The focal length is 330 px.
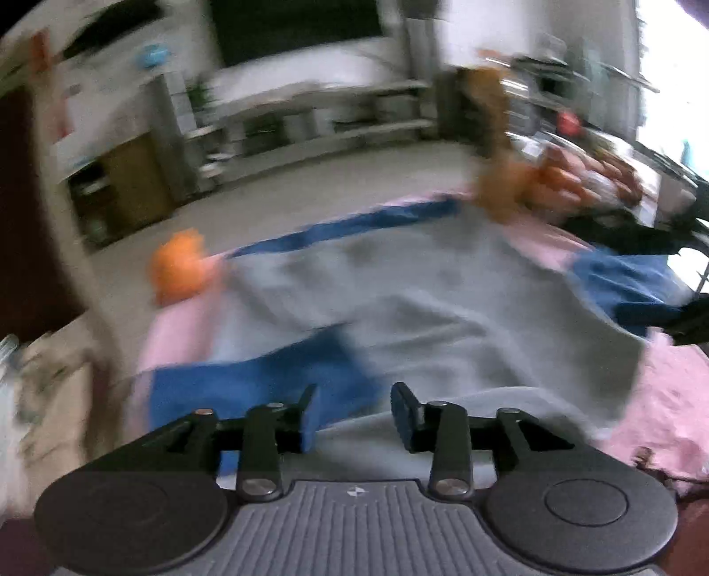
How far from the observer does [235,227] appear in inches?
63.86

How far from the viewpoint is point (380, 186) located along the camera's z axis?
1.719 m

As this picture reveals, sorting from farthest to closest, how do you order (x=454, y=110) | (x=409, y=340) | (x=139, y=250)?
(x=454, y=110) → (x=139, y=250) → (x=409, y=340)

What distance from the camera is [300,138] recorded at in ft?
6.536

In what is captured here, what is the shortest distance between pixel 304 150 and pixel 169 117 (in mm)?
1010

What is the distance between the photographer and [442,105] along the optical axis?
6.724ft

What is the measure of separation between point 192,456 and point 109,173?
7.930 ft

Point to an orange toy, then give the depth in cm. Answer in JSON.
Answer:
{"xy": [182, 270], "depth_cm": 45.4}

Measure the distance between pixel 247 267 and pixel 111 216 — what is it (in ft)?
7.071

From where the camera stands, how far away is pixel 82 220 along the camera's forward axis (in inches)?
67.57

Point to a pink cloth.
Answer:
(665, 399)

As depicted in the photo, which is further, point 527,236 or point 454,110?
point 454,110

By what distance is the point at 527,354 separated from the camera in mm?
309

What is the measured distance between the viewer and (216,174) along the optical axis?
6.554ft

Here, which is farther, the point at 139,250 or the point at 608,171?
the point at 139,250

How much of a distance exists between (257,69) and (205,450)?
2498mm

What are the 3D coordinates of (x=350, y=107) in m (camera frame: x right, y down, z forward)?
(-0.068, -1.504, 2.101)

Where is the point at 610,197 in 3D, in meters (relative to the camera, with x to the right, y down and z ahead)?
(0.465, -0.213, 0.458)

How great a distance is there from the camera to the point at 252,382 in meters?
0.323
